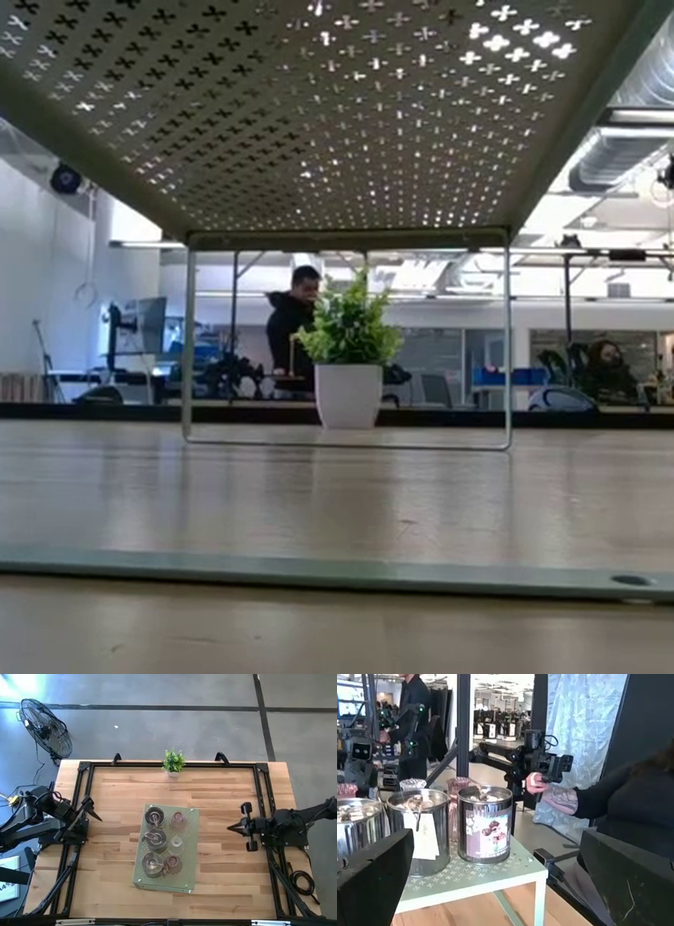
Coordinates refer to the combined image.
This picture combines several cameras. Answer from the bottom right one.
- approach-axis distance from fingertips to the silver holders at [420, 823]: 6.0 inches
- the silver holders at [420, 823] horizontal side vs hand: left
